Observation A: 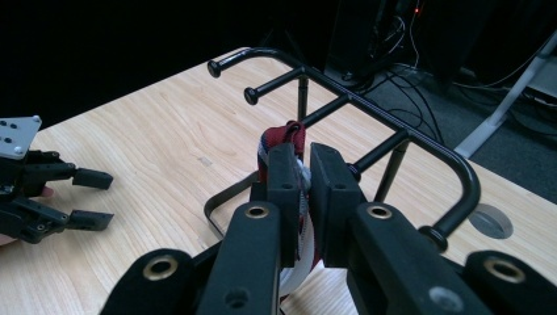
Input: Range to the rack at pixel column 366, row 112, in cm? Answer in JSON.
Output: {"estimate_cm": 17.9}
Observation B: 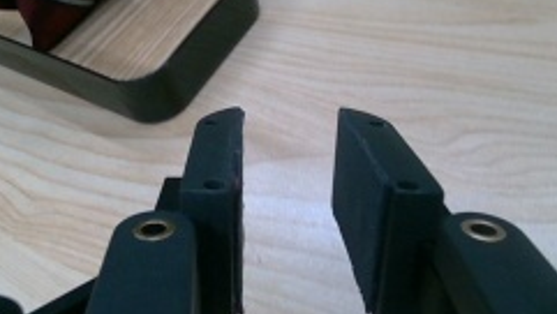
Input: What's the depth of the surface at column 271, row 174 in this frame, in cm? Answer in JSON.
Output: {"estimate_cm": 20.4}
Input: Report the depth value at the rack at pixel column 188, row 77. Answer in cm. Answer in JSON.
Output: {"estimate_cm": 22.2}
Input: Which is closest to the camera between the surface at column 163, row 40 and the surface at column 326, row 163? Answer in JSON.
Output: {"estimate": "surface at column 326, row 163"}
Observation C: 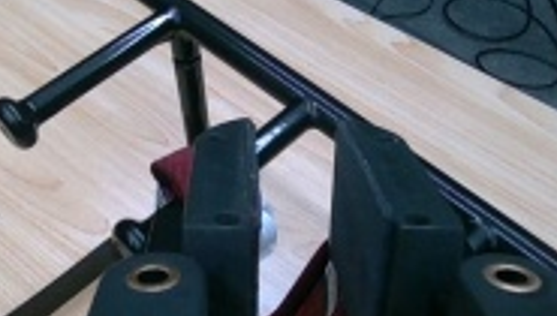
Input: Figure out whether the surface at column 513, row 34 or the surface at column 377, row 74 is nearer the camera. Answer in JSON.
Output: {"estimate": "surface at column 377, row 74"}
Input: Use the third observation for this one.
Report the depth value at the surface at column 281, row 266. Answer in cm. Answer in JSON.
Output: {"estimate_cm": 32.8}
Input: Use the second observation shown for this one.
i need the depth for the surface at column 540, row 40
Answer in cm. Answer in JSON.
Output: {"estimate_cm": 22.2}
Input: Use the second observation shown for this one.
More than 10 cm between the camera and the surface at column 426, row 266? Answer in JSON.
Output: {"estimate": false}
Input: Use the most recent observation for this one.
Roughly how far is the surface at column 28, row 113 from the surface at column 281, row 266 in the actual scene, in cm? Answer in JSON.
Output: {"estimate_cm": 20.9}
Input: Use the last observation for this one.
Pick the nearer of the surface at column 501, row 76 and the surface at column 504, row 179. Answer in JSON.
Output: {"estimate": "surface at column 504, row 179"}
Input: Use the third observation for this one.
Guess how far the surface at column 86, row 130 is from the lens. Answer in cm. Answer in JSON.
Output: {"estimate_cm": 37.8}
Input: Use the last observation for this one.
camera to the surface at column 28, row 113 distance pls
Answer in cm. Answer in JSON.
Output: {"estimate_cm": 13.7}
